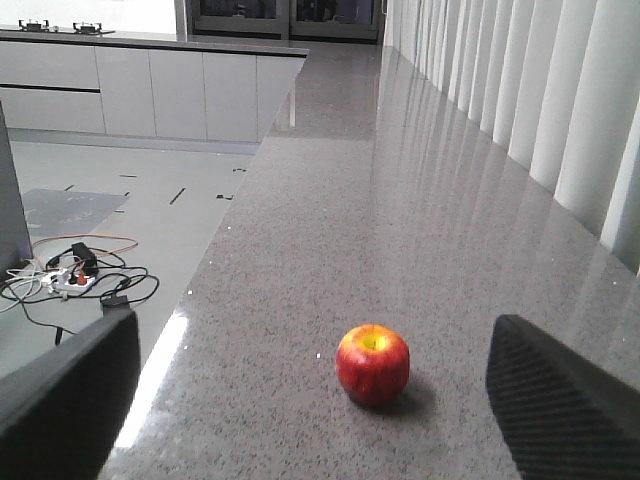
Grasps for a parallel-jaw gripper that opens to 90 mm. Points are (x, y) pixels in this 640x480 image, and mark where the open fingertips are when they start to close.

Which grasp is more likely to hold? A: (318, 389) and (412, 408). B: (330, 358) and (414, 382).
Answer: B

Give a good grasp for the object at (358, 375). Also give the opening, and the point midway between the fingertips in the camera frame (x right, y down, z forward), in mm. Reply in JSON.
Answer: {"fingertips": [[326, 361], [418, 375]], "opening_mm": 90, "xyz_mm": [52, 141, 483]}

